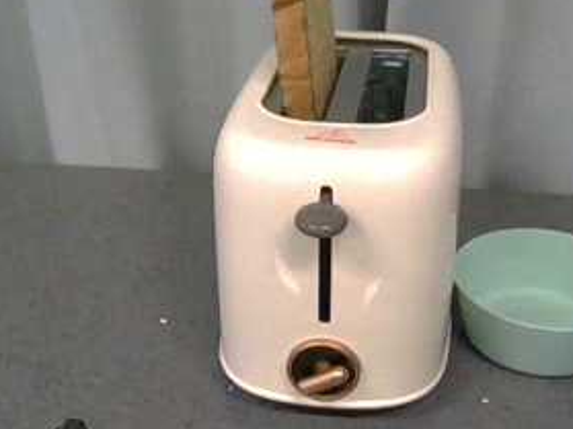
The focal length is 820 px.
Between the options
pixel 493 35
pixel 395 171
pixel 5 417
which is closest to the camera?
pixel 395 171

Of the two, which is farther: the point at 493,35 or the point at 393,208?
the point at 493,35

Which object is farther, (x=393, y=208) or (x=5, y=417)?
(x=5, y=417)

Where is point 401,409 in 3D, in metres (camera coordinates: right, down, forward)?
(0.067, 0.113, 0.464)

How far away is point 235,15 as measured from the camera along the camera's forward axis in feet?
2.228

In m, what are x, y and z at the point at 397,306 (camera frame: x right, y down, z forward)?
(0.057, 0.047, 0.413)

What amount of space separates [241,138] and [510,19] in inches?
13.93

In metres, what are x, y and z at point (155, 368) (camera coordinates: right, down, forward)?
(-0.080, 0.095, 0.503)

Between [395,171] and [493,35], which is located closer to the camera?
[395,171]

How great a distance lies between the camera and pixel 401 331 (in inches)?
16.54

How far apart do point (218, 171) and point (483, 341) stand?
7.89 inches

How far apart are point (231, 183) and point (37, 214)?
35.1 cm

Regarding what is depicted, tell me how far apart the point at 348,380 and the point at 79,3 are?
418mm

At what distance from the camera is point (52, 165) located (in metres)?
0.795

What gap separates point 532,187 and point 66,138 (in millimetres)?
427

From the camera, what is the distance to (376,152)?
0.385 meters

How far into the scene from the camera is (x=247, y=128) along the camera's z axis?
1.336 feet

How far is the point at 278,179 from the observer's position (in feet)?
1.270

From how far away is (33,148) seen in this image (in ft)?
2.615

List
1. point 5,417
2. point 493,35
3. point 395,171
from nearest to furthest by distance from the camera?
1. point 395,171
2. point 5,417
3. point 493,35

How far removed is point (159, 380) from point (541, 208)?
385mm

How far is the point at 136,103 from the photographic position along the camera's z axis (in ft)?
2.428

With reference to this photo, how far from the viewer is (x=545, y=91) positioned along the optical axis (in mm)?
690
